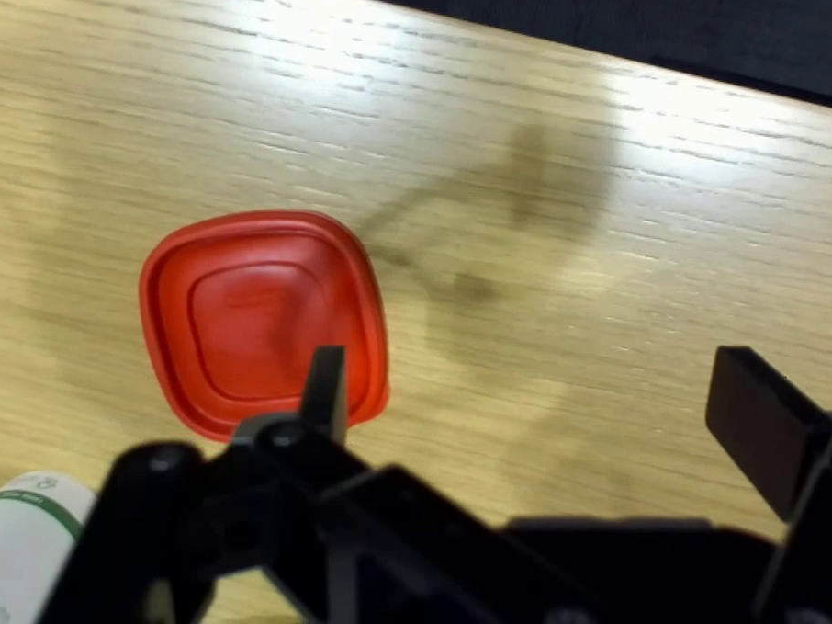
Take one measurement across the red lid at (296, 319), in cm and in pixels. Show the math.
True span ~ 11.6 cm
Edge pixels: (144, 337), (382, 309)
Apparent span = sqrt((382 - 144)**2 + (337 - 309)**2) = 240 px
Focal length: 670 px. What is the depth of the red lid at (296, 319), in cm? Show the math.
Depth = focal length * true span / apparent span = 670 * 11.6 / 240 = 32.4 cm
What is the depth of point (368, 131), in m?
0.298
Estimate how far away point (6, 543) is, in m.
0.300
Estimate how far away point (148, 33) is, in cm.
29.4
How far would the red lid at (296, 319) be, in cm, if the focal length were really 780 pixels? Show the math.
Depth = focal length * true span / apparent span = 780 * 11.6 / 240 = 37.7 cm
